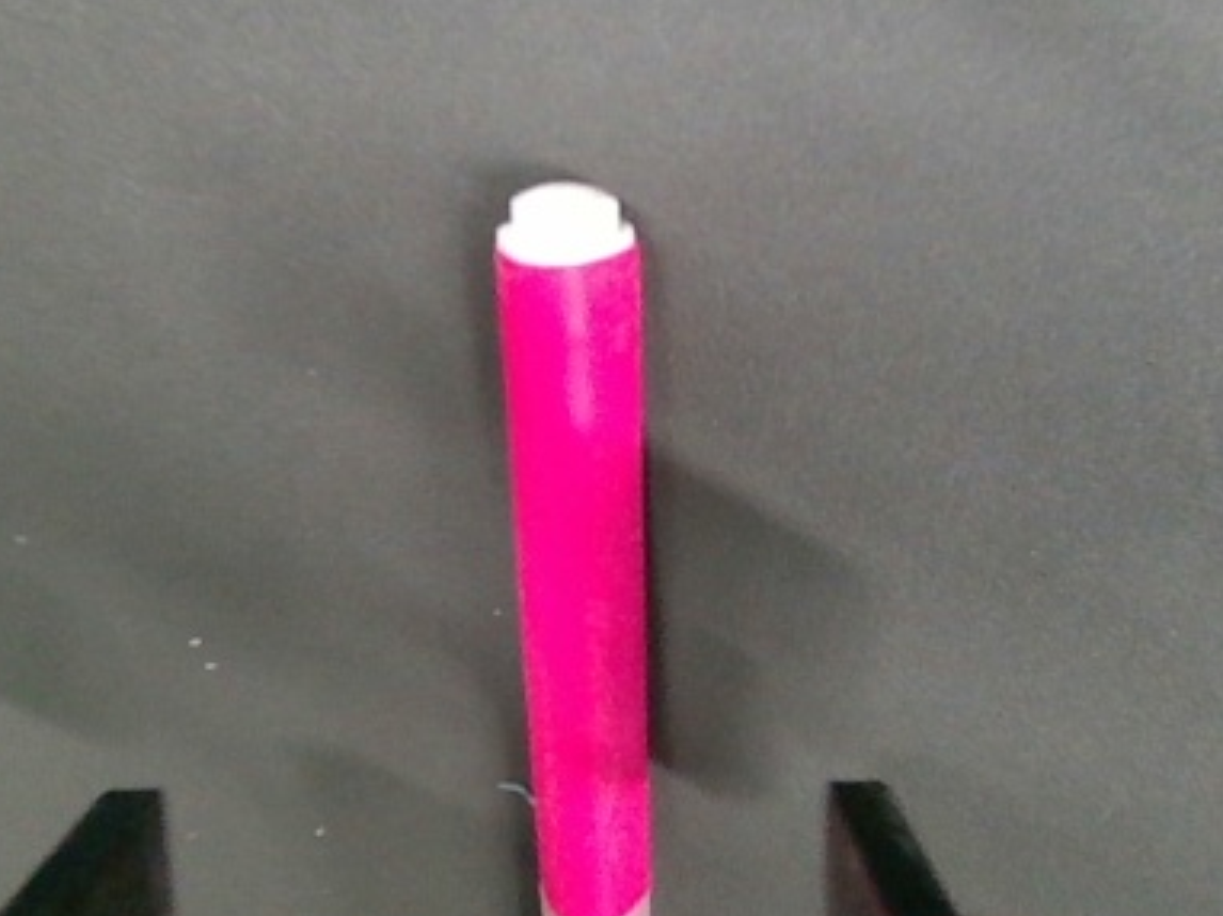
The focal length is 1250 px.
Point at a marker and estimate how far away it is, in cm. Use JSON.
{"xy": [565, 241], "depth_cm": 13.1}
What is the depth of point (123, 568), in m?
0.168
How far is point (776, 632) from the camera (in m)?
0.157
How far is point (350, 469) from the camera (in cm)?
15.7
